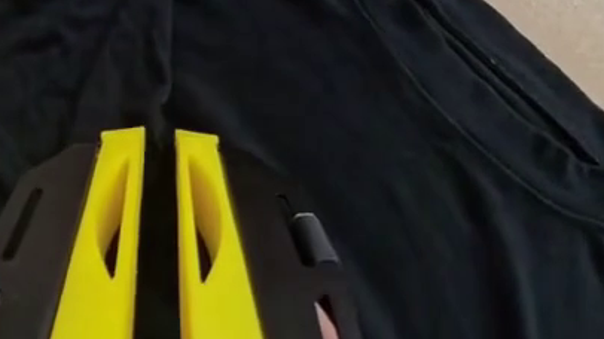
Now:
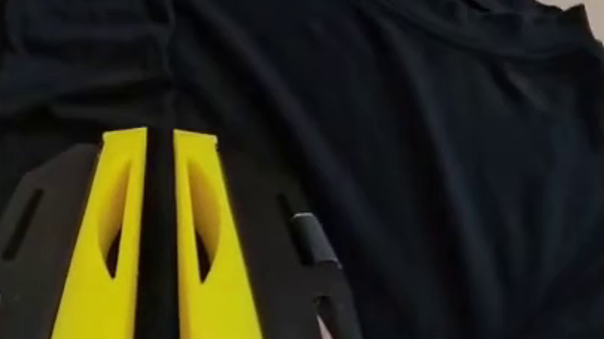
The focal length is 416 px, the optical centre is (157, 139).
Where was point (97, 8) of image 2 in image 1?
[78, 115]
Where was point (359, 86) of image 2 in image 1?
[451, 276]
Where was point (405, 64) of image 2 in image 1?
[506, 244]
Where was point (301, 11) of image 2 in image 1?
[378, 155]
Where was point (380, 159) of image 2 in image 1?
out of view
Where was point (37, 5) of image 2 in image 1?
out of view
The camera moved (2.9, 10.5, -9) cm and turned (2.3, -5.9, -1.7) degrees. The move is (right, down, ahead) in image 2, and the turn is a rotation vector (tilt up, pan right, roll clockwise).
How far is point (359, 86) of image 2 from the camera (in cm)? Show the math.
Same point in image 1: (451, 276)
Lens distortion: too large to triangulate
Depth by eye ≈ 23.2 cm
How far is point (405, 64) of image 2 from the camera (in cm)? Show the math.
Same point in image 1: (506, 244)
Lens distortion: too large to triangulate
Depth by eye ≈ 22.2 cm
